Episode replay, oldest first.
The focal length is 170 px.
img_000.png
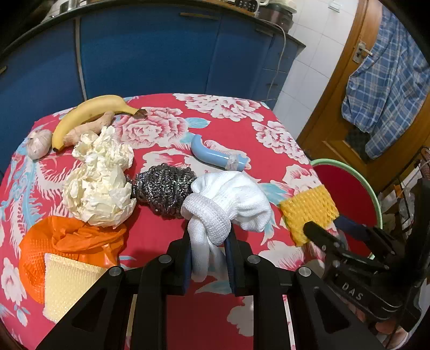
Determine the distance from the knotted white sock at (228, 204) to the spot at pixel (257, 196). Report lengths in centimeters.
2.1
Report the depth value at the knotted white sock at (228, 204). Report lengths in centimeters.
10.1
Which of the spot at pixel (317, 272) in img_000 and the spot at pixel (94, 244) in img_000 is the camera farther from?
spot at pixel (317, 272) in img_000
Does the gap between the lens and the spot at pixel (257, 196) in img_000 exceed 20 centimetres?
nope
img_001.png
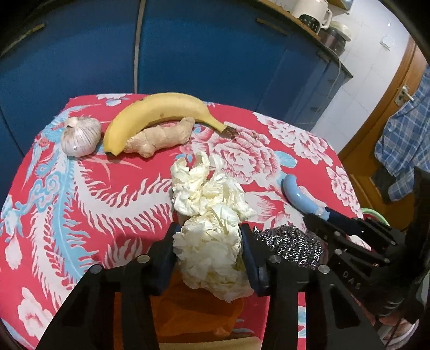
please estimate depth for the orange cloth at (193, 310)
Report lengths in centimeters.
8.3
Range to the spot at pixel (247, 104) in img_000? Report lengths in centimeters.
32.2
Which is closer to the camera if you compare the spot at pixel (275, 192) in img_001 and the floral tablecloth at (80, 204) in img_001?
floral tablecloth at (80, 204) in img_001
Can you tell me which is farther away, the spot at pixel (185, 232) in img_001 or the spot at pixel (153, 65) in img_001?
spot at pixel (153, 65) in img_001
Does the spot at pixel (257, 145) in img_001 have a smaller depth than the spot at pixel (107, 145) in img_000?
nope
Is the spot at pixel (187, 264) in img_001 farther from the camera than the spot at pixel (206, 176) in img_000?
nope
